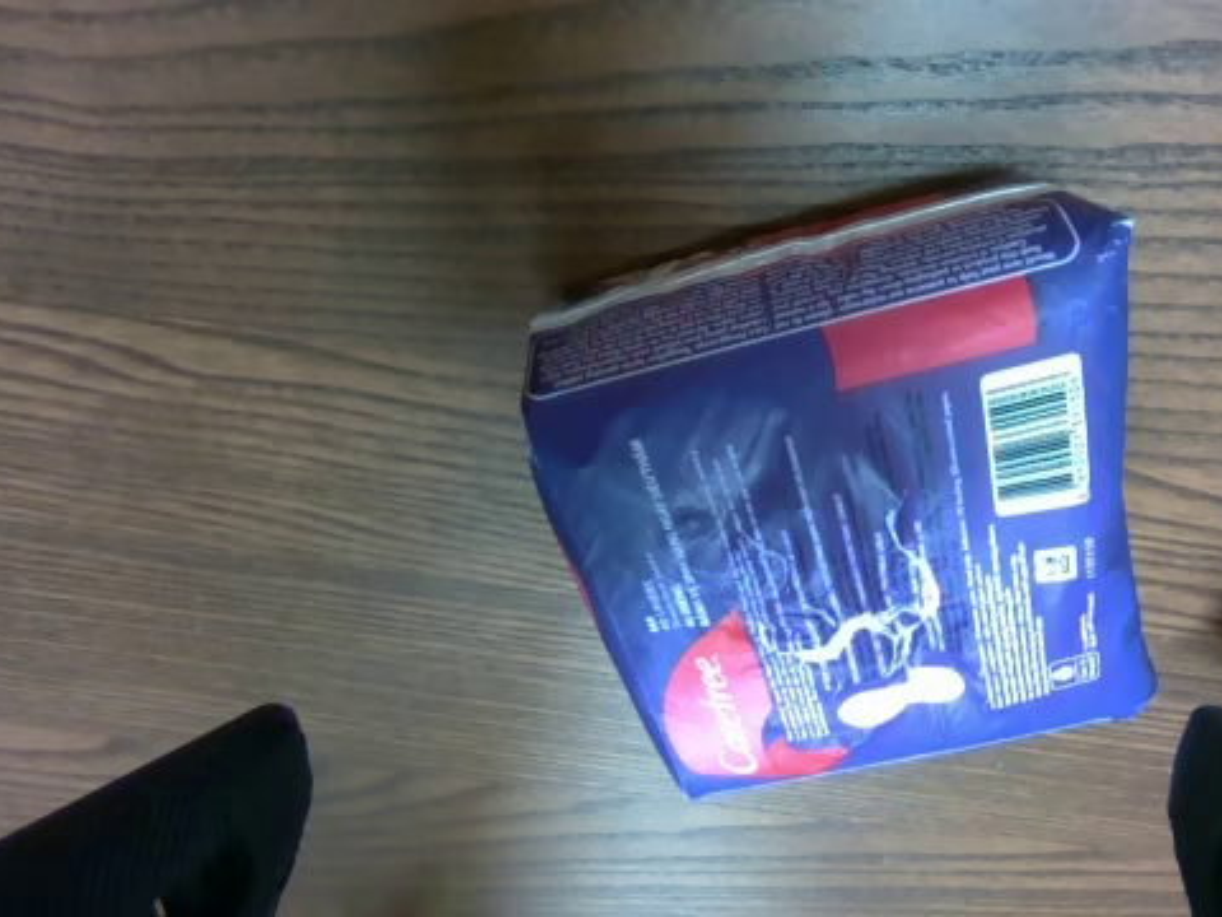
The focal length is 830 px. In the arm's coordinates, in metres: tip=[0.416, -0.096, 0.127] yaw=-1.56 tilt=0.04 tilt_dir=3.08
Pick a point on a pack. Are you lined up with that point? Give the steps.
Pack: pixel (826, 403)
Where the gripper would land: (720, 452)
Offset right in the image ~ 0.020 m
Offset up in the image ~ 0.011 m
Image right, in the arm's axes = (cos(yaw), sin(yaw)) = (cos(-1.56), sin(-1.56)) = (0.011, -1.000)
Image up, in the arm's axes = (-sin(yaw), cos(yaw)) = (1.000, 0.011)
Move = offset right * image right + offset up * image up = 0.020 * (0.011, -1.000) + 0.011 * (1.000, 0.011) = (0.011, -0.020) m
New position = tip + move = (0.416, -0.096) + (0.011, -0.020) = (0.427, -0.116) m
Distance to move = sqrt(0.011**2 + (-0.020)**2) = 0.023 m
Lined up (within 0.02 m)? 0.023 >= 0.02, so no
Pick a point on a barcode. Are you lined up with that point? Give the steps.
Barcode: pixel (1029, 393)
Where the gripper would land: (720, 452)
Offset right in the image ~ 0.058 m
Offset up in the image ~ 0.013 m
Image right, in the arm's axes = (cos(yaw), sin(yaw)) = (cos(-1.56), sin(-1.56)) = (0.011, -1.000)
Image up, in the arm's axes = (-sin(yaw), cos(yaw)) = (1.000, 0.011)
Move = offset right * image right + offset up * image up = 0.058 * (0.011, -1.000) + 0.013 * (1.000, 0.011) = (0.014, -0.058) m
New position = tip + move = (0.416, -0.096) + (0.014, -0.058) = (0.430, -0.154) m
Distance to move = sqrt(0.014**2 + (-0.058)**2) = 0.060 m
Lined up (within 0.02 m)? 0.060 >= 0.02, so no
